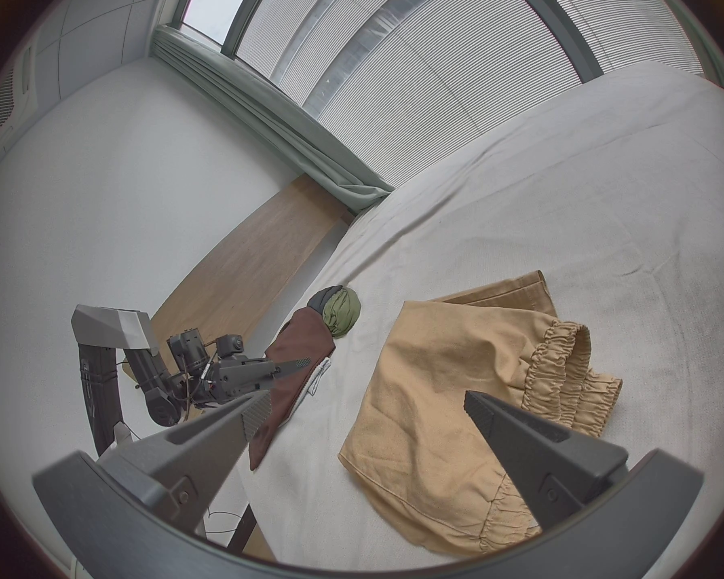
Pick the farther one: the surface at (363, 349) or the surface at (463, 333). The surface at (363, 349)
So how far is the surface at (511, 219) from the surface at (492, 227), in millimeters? 35 millimetres
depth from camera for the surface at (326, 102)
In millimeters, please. 955 millimetres
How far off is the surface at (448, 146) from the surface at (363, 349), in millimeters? 1117 millimetres
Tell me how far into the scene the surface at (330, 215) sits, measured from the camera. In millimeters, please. 1313 millimetres
